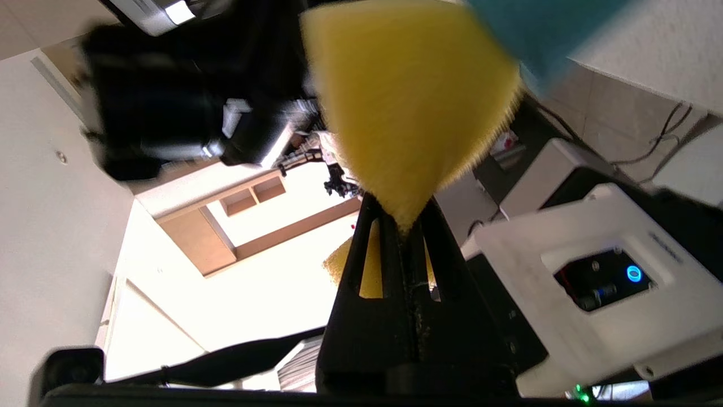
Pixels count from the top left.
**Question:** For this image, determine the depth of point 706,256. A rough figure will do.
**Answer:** In this image, the depth of point 706,256 is roughly 0.4 m.

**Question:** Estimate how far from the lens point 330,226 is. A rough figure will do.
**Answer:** Along the camera's viewing axis, point 330,226 is 4.8 m out.

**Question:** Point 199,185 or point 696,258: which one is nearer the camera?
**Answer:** Comparing point 199,185 with point 696,258, the nearer to the camera is point 696,258.

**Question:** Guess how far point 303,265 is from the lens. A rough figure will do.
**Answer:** Seen from the camera, point 303,265 lies at a depth of 4.5 m.

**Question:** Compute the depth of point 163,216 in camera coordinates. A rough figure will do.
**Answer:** Point 163,216 has a depth from the camera of 4.1 m.

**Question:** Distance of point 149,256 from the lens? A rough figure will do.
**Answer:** The estimated depth of point 149,256 from the camera is 3.5 m.

